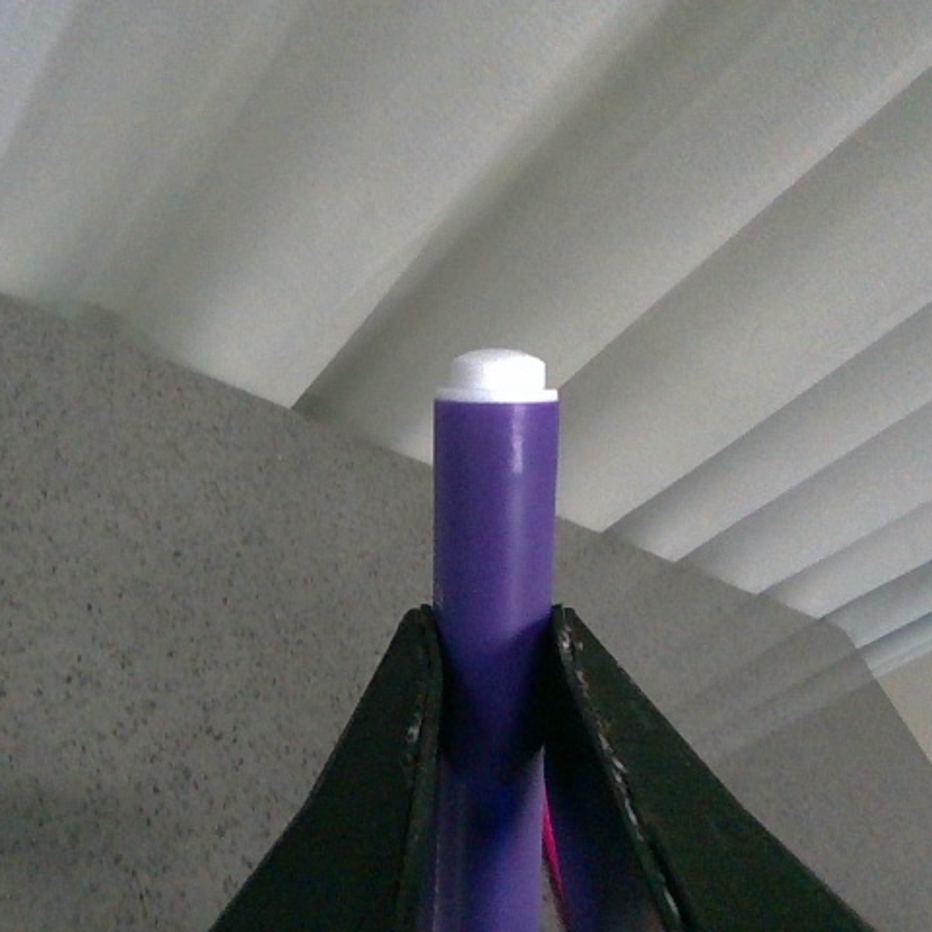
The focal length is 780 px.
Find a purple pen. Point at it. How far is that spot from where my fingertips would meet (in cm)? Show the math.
Where the fingertips would meet: pixel (481, 640), depth ≈ 10.2 cm
Purple pen: pixel (498, 412), depth ≈ 8.9 cm
Ahead = object depth - fingertip depth = 8.9 - 10.2 = -1.3 cm
Right of the fingertips ≈ 0.1 cm
Down from the fingertips ≈ -2.9 cm
Distance = sqrt(ahead^2 + right^2 + down^2) = sqrt((-1.3)^2 + 0.1^2 + (-2.9)^2) = 3.2 cm
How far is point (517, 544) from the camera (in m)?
0.090
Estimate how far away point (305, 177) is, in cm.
35.2
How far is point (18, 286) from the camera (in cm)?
35.8
